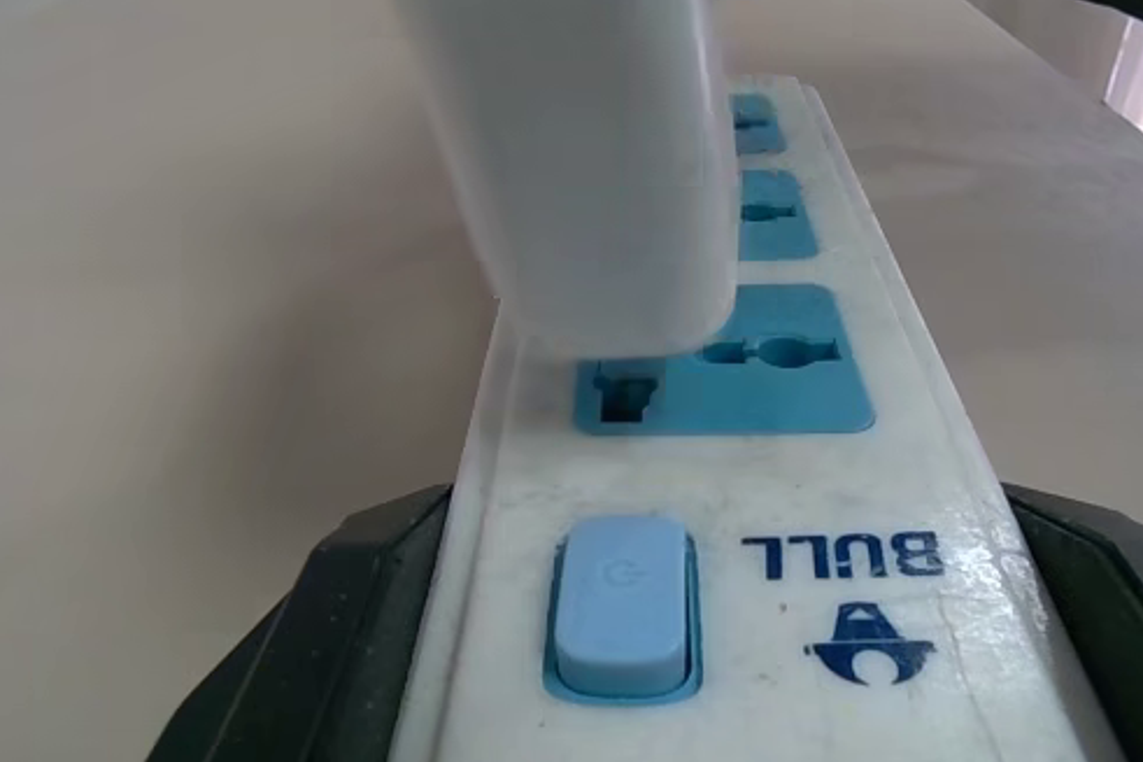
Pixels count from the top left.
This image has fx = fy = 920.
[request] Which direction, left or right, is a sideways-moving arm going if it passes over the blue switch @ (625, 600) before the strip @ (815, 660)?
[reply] right
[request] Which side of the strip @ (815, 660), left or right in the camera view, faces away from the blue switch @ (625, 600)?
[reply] right
